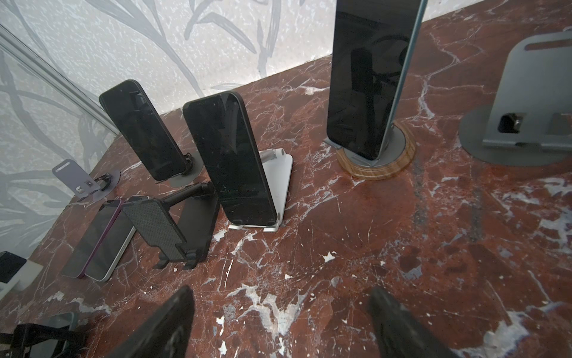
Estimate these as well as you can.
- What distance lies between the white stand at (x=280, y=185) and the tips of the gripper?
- 19.3 centimetres
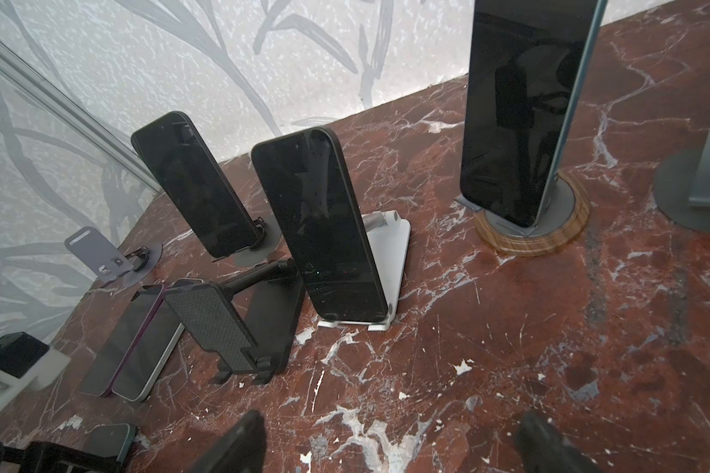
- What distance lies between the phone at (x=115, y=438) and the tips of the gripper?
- 37.5 centimetres
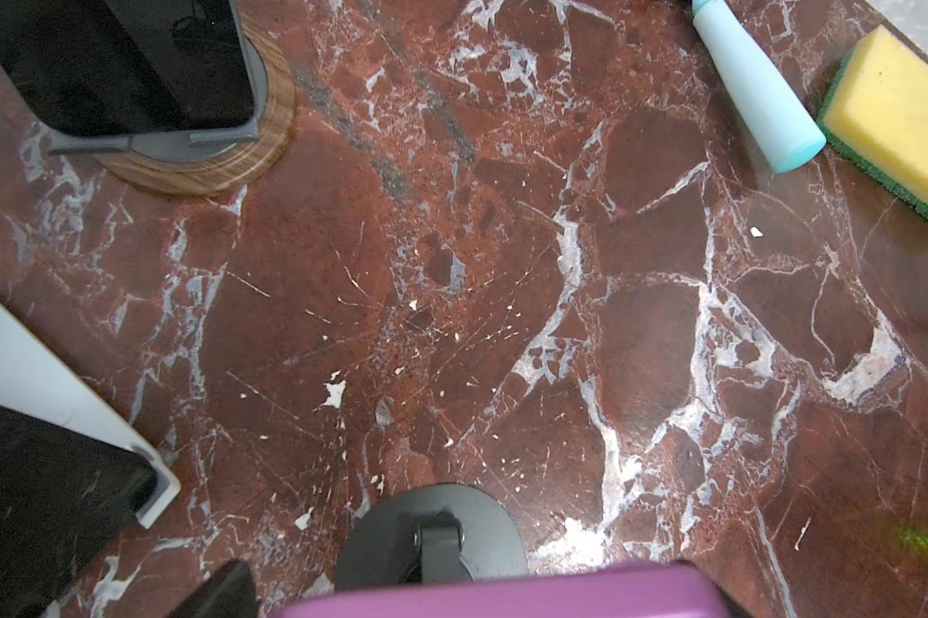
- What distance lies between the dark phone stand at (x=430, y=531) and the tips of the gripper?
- 9.9 centimetres
